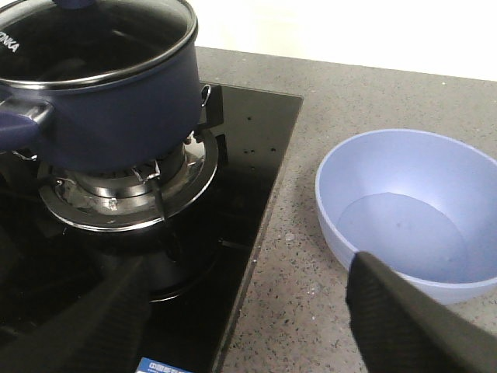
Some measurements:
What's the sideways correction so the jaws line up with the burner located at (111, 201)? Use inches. left: 5.0 inches
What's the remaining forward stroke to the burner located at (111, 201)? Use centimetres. 22.7 centimetres
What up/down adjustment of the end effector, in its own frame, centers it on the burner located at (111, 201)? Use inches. down: 2.9 inches
